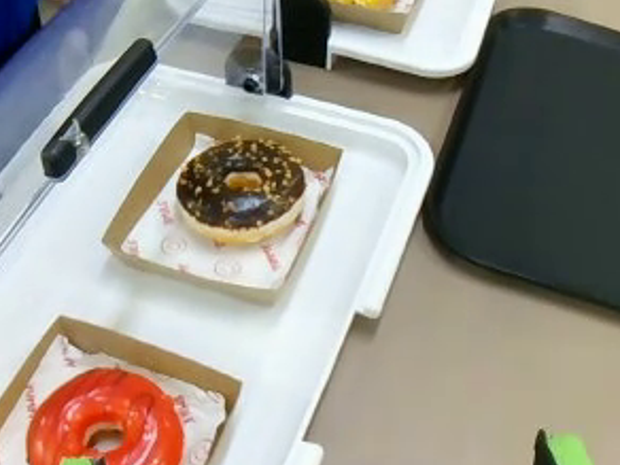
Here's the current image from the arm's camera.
Answer this for the image: pixel 478,181 closer to the camera than pixel 311,366?
Nope.
Compute the depth of pixel 323,145 in camera coordinates. In metres, please. Digits only.
0.581
Along the viewing direction, how far away is pixel 18,455 (metres)? Digits only.
0.427
If you stretched a string from pixel 18,455 straight to pixel 311,366, how long would it be (metres)? Digits only.
0.192
